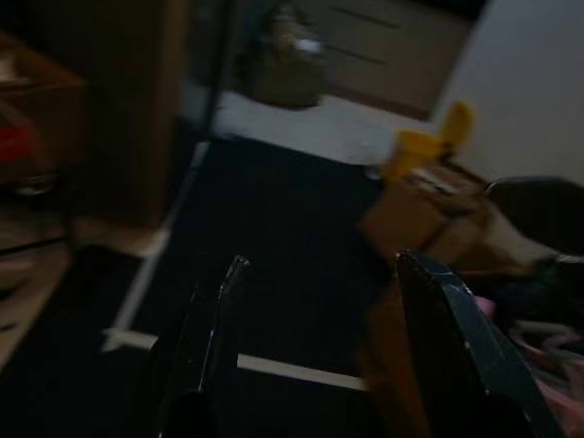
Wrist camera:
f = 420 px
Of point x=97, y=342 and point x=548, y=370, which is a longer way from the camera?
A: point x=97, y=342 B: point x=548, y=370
A
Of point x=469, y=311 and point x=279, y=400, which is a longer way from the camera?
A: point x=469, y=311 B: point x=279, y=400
B
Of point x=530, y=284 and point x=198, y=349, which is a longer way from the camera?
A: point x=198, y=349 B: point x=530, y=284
B
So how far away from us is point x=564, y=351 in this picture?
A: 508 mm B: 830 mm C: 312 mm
B
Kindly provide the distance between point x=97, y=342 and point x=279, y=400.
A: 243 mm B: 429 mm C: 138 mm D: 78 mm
B
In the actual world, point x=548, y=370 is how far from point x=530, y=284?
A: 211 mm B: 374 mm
A
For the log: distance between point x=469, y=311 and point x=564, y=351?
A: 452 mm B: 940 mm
B
